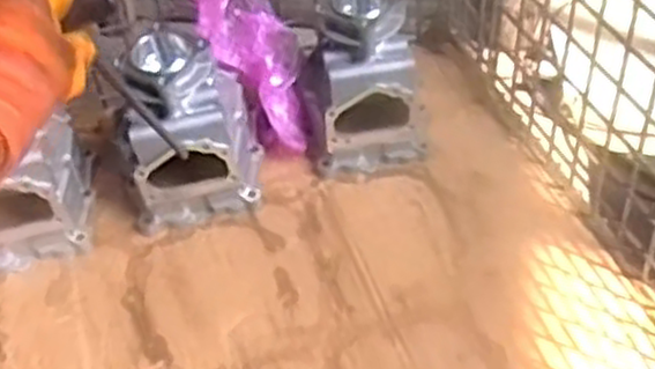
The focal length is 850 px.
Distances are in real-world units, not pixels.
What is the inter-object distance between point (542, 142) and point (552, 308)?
25.7 centimetres

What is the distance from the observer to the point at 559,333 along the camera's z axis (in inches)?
35.94

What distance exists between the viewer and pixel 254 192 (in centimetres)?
107.9

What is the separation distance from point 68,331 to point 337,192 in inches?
14.42

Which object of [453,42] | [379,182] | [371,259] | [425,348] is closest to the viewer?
[425,348]

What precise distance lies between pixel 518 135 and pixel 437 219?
0.18 m

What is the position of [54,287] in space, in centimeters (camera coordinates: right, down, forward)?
(-32.1, 12.1, 102.1)

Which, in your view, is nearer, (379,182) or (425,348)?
(425,348)

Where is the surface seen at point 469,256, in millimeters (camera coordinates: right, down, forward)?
(167, 84, 1002)

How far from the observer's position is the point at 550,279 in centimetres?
95.6

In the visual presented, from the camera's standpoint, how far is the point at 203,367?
93.1 cm

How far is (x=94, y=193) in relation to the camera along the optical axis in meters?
1.12

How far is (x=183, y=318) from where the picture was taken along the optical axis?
97.1 centimetres

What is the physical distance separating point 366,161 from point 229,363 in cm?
34.0

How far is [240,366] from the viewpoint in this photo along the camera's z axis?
0.93 m

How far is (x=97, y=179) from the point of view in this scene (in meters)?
1.16

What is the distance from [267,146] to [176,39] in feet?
0.71

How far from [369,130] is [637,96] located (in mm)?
356

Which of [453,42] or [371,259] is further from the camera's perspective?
[453,42]

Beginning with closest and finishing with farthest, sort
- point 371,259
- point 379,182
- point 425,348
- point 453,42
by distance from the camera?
point 425,348
point 371,259
point 379,182
point 453,42

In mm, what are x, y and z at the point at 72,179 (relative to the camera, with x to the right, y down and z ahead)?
(-315, -6, 1066)

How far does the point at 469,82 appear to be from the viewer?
122.3 centimetres
